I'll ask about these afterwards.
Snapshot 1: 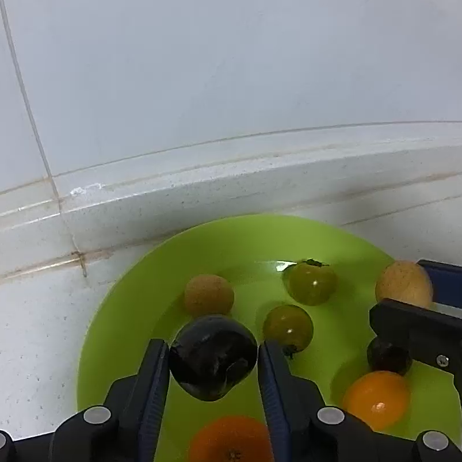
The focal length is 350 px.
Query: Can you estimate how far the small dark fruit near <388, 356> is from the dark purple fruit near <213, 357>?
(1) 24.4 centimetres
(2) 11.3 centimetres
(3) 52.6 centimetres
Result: (2)
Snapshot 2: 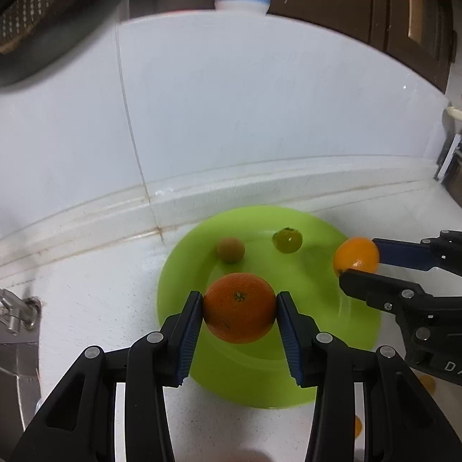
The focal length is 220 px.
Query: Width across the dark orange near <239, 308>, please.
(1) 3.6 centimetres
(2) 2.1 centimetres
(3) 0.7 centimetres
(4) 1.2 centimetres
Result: (1)
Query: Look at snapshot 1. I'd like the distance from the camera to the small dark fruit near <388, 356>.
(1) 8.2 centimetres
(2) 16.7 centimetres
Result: (2)
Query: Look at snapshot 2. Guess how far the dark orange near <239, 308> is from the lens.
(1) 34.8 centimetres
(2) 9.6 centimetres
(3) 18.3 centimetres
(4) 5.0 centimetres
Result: (2)
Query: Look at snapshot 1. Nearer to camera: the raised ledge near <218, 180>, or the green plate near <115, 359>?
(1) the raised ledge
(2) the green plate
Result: (2)
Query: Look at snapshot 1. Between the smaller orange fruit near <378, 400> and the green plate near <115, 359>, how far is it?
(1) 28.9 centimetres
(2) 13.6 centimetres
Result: (2)
